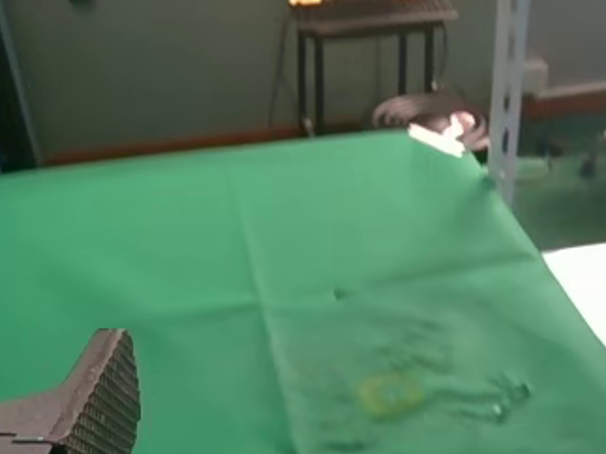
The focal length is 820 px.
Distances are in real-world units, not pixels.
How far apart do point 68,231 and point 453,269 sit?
377mm

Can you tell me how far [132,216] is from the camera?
83.2 centimetres

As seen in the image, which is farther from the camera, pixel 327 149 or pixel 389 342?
pixel 327 149

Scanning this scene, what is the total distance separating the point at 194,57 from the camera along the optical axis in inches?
106.74

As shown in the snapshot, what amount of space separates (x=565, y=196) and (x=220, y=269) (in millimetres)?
1942

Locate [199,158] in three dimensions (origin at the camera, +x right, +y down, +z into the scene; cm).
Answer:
(-11.2, -7.3, 92.3)

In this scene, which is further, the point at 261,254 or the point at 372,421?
the point at 261,254

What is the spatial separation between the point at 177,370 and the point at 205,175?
302 millimetres

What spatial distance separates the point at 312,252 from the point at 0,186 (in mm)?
376

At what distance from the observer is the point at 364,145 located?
928mm

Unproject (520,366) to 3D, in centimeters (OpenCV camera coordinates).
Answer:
(16.6, 10.7, 61.0)

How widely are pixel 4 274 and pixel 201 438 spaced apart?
11.66 inches

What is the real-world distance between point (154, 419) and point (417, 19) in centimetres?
198.4

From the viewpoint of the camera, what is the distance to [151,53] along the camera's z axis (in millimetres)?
2678

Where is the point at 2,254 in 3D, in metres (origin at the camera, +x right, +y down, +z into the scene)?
(-0.285, 0.028, 0.796)

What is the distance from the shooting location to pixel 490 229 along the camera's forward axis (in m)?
0.766

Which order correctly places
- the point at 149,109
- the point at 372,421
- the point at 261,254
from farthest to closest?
the point at 149,109
the point at 261,254
the point at 372,421

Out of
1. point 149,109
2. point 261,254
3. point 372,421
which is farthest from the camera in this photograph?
point 149,109

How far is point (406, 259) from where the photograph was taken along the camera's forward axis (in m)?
0.740

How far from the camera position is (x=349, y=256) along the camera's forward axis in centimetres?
75.0

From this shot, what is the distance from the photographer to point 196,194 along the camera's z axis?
2.826 feet

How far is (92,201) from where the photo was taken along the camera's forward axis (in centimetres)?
86.1

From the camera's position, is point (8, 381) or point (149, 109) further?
point (149, 109)
